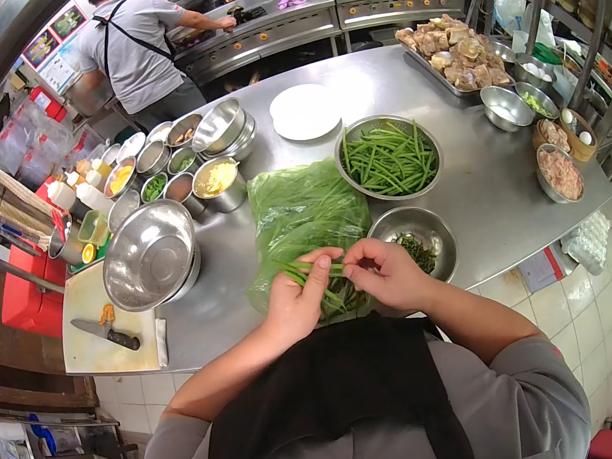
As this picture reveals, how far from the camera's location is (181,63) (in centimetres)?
132.4

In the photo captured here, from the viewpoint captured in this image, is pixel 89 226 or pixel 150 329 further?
pixel 89 226

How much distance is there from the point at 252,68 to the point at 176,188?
1.527 metres

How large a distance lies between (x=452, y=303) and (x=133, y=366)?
0.680 metres

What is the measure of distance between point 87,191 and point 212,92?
1565 mm

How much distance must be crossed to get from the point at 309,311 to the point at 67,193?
87.1cm

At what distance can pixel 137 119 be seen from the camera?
1160mm

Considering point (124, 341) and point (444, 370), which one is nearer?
point (444, 370)

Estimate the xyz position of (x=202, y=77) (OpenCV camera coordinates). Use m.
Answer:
(-0.697, -1.058, 1.546)

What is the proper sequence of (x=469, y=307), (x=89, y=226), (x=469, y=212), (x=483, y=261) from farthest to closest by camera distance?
(x=89, y=226) → (x=469, y=212) → (x=483, y=261) → (x=469, y=307)

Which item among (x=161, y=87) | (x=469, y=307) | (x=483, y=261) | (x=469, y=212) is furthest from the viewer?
(x=161, y=87)

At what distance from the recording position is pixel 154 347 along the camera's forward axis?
0.510 meters

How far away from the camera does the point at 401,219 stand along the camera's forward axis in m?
0.510

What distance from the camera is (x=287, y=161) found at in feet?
2.250

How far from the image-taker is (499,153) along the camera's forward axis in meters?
0.577

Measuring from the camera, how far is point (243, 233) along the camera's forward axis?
69.3 cm

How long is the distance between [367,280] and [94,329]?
741 millimetres

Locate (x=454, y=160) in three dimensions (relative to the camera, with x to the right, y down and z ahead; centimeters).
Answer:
(37.3, -17.1, 58.1)

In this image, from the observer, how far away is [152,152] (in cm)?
71.1

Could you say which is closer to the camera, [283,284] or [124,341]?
[283,284]

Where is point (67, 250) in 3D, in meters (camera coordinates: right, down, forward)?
(-0.832, 0.070, 0.662)

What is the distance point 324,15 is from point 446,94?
1.215 meters

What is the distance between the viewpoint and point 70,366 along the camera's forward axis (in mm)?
503
